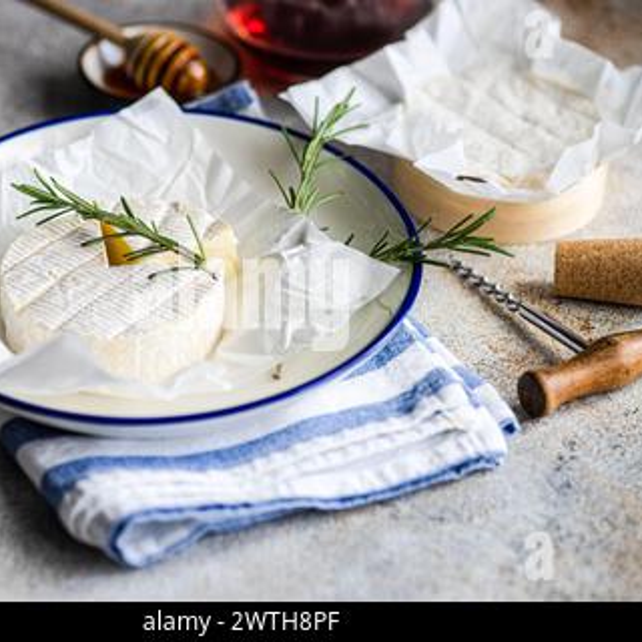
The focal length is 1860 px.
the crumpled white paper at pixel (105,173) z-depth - 0.81 m
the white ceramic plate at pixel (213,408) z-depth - 0.69 m
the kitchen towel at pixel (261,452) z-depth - 0.70 m
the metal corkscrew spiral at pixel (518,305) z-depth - 0.77 m
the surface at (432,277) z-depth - 0.81 m
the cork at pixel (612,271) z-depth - 0.78 m
